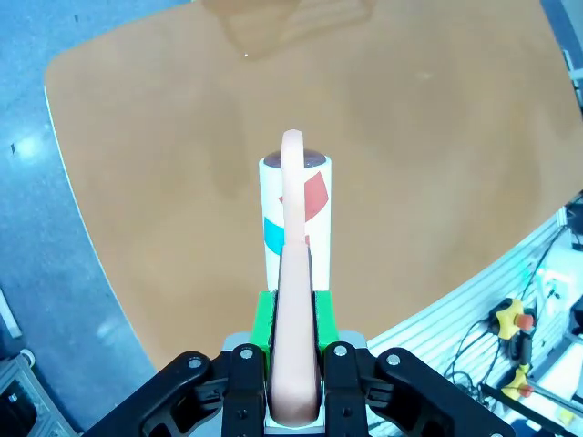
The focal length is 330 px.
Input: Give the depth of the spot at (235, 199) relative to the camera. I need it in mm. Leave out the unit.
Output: 437
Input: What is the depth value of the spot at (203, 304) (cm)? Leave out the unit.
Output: 43.6
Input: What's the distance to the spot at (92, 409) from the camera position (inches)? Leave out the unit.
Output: 44.1
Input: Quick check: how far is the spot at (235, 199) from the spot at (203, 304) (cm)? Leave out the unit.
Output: 15.1
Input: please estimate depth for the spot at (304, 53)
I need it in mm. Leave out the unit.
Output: 441
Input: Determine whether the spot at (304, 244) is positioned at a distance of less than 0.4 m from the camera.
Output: yes
